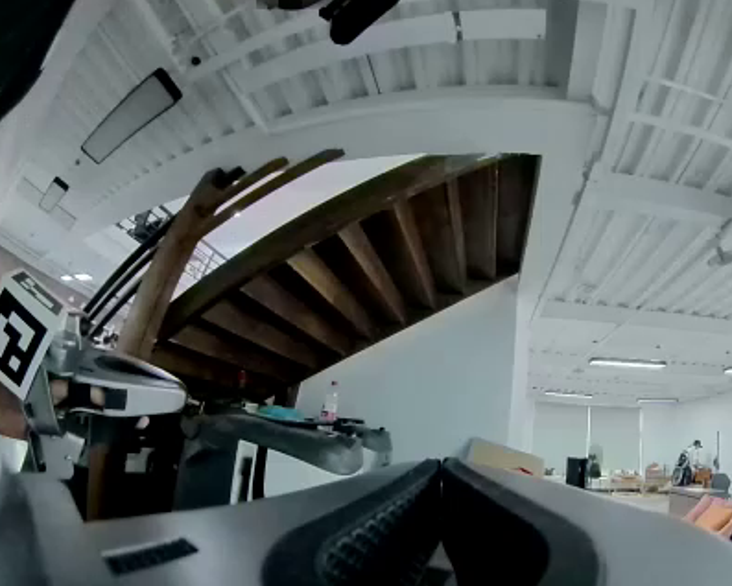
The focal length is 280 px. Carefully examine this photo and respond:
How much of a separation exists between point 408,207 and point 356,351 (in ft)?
4.21

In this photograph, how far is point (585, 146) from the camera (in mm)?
906

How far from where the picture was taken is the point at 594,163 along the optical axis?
3.090 ft

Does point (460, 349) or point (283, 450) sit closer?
point (283, 450)

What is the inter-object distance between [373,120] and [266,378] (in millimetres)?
2015

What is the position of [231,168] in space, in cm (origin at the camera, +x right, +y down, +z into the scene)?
(-86.1, -77.4, 171.5)

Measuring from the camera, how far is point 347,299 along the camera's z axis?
6.095ft

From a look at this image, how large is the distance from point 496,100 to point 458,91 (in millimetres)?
203

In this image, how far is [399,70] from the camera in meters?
1.15

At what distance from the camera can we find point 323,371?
7.690 ft

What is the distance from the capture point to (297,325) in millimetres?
1787

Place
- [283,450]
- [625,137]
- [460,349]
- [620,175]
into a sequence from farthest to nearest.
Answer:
[460,349], [620,175], [625,137], [283,450]

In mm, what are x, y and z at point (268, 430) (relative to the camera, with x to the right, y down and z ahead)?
(-366, 471, 936)

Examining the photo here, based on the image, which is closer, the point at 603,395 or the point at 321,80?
the point at 321,80

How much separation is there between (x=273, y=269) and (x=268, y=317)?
39.9cm

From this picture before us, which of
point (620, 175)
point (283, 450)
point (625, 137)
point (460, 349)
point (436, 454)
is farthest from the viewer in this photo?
point (460, 349)

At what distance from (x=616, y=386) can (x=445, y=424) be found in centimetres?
361.1

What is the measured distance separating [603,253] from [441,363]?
1.61 m

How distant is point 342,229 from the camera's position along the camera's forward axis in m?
1.26

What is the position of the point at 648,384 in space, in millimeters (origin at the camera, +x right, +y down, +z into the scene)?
(4330, 1358, 2755)

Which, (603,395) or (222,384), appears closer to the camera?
(222,384)

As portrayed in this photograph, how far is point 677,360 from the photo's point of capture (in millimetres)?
2380

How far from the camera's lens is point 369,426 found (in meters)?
2.04
